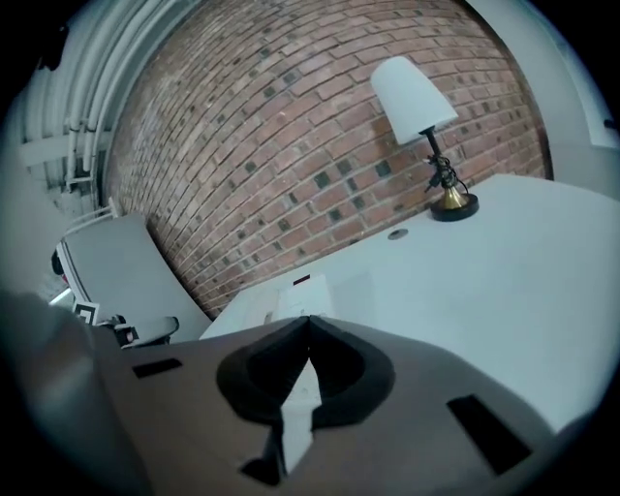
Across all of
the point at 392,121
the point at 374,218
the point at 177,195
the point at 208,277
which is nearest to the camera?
the point at 392,121

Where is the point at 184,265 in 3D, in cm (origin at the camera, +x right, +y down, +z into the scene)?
(-76.1, 12.1, 72.0)

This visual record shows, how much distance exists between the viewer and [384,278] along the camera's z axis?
26.4 cm

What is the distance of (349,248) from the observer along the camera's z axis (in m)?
0.464

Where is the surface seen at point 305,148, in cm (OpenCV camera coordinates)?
(-1.4, -29.3, 39.3)

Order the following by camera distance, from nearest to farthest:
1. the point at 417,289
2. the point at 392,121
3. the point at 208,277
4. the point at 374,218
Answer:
the point at 417,289 → the point at 392,121 → the point at 374,218 → the point at 208,277

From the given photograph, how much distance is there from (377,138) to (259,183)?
1.306 ft

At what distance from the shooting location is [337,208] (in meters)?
0.450

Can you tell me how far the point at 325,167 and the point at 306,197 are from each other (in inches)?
4.28

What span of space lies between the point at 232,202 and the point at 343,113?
47.9 centimetres

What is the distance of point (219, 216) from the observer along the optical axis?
1.772 ft

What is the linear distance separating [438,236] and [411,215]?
17.4cm

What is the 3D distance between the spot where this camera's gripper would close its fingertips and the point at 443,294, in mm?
204

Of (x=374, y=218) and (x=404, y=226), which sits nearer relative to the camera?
(x=404, y=226)

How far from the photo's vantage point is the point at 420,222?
1.120 feet

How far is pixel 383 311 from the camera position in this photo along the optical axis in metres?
0.202

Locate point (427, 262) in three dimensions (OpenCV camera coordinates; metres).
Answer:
(0.216, 0.030, 0.226)

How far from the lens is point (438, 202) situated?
1.025ft

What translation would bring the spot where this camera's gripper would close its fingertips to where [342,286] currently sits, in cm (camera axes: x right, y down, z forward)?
(7.9, 3.8, 21.1)

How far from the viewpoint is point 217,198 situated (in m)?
0.509

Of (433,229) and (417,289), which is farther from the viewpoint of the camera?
(433,229)

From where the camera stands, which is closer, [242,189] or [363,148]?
[363,148]

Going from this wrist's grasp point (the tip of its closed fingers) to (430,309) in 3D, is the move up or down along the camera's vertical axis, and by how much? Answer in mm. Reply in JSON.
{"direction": "down", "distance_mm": 33}

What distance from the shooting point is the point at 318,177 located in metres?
0.422

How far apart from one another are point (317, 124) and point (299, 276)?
482mm

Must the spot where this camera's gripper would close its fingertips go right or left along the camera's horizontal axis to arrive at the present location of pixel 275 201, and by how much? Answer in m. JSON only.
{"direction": "left", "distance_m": 0.111}

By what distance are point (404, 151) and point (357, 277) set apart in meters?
0.388
